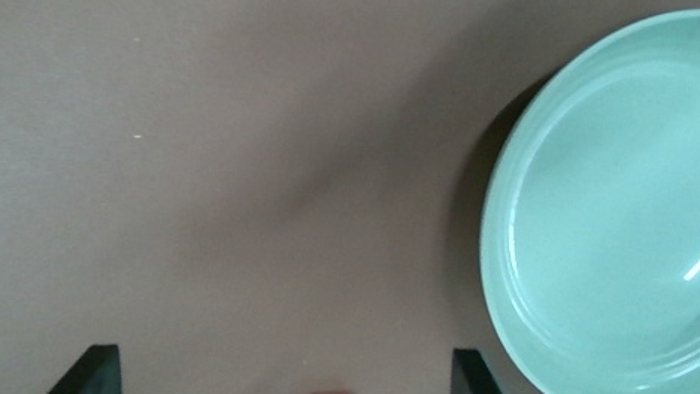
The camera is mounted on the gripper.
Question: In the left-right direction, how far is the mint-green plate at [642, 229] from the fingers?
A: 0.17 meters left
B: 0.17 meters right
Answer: B

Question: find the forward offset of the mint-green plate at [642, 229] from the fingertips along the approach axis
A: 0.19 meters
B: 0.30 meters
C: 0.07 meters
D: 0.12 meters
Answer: D

